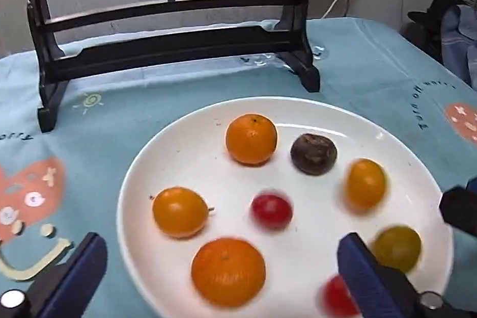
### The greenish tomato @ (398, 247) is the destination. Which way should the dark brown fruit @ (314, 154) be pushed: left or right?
Right.

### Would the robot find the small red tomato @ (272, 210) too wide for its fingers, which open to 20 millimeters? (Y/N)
Y.

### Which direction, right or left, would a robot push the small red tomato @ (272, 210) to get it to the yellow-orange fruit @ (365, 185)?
Right.

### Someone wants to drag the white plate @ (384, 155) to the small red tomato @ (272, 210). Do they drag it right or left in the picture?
Left.

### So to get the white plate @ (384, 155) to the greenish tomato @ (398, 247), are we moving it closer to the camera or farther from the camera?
Closer.

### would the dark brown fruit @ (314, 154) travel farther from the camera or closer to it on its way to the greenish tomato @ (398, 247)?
Closer.

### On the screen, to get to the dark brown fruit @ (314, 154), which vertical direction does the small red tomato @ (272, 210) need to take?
Up.

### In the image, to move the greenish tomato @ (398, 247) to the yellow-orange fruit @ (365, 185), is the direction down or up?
Up.

